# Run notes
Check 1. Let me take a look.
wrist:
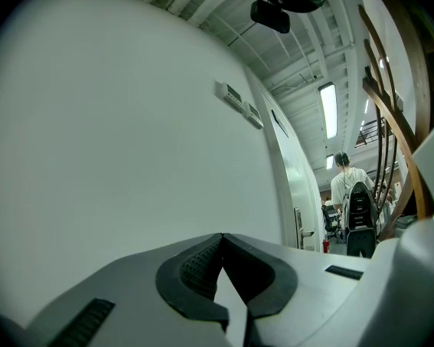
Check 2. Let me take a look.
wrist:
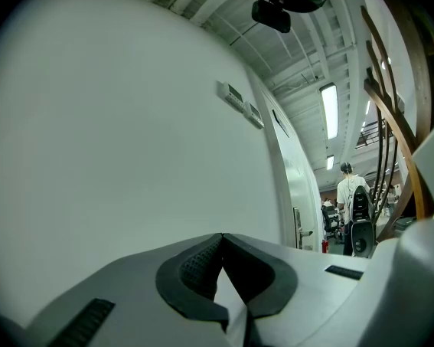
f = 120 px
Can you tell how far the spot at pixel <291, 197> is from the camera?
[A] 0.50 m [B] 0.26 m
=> [A] 0.50 m
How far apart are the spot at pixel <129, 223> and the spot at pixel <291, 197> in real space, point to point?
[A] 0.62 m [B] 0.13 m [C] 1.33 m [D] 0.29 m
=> [A] 0.62 m
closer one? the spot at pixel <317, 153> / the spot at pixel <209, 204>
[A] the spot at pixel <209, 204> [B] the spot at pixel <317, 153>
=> [A] the spot at pixel <209, 204>
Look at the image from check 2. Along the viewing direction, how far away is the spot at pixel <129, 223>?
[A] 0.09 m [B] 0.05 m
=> [A] 0.09 m
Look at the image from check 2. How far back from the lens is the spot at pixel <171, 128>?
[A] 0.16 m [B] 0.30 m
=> [A] 0.16 m
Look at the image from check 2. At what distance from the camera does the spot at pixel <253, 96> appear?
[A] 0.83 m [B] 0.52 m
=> [B] 0.52 m
